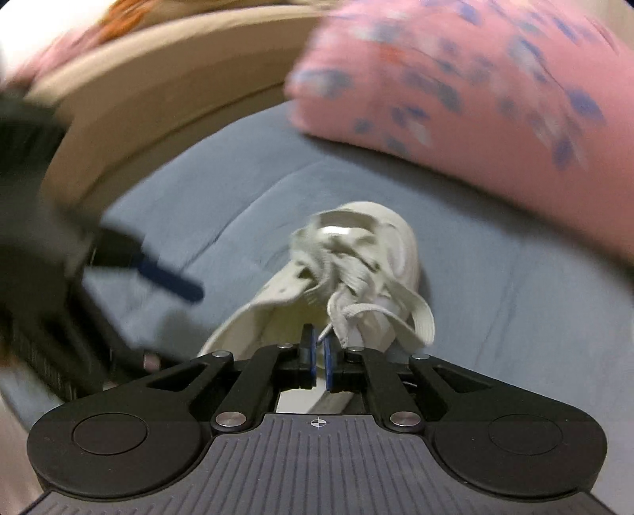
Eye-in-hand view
closer one? the surface at column 254, row 443 / the surface at column 266, row 304
Of the surface at column 254, row 443 and the surface at column 266, row 304, the lower depth value goes to the surface at column 254, row 443.

Which is closer: the surface at column 488, row 67, the surface at column 523, row 239?
The surface at column 488, row 67 and the surface at column 523, row 239 differ in depth, and the closer of them is the surface at column 488, row 67.

Let me know the depth of the surface at column 159, row 224. Report lengths in centimeters. A rough figure will do.
The range from the camera to the surface at column 159, row 224 is 30 centimeters.

Where along the depth axis is the surface at column 271, row 37, counting from the camera (centimeters)? A rough figure will do.
The camera sees the surface at column 271, row 37 at a depth of 71 centimeters.

Where along the depth axis is the surface at column 178, row 257, counting from the camera (centimeters)? A rough figure will do.
From where the picture was taken, the surface at column 178, row 257 is about 28 centimeters away.

